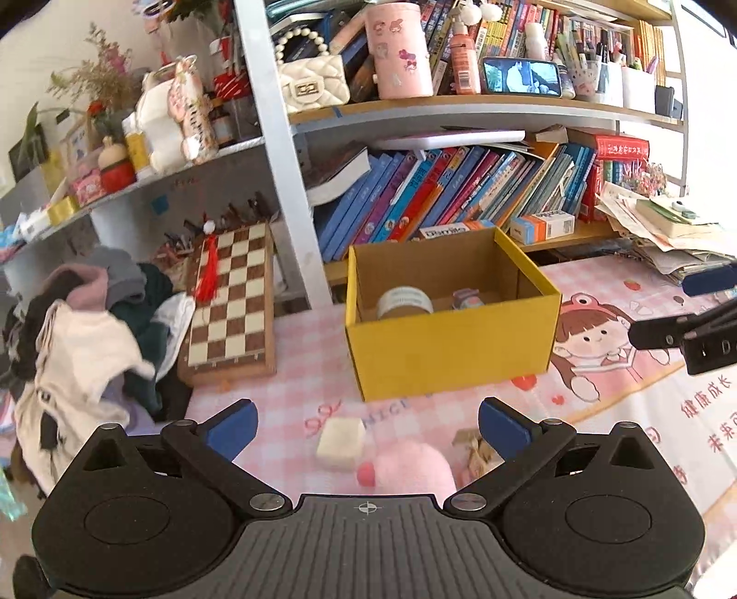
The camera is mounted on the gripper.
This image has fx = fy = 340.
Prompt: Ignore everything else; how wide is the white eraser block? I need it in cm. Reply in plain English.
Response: It's about 4.9 cm across.

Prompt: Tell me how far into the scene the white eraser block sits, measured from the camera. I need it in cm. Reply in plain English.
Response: Around 33.5 cm.

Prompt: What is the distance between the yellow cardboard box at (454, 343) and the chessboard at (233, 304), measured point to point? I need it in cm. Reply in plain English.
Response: Somewhere around 33.0 cm.

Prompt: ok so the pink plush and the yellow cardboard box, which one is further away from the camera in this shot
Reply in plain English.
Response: Looks like the yellow cardboard box.

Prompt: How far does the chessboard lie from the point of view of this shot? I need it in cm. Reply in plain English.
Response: The camera is 49.4 cm from the chessboard.

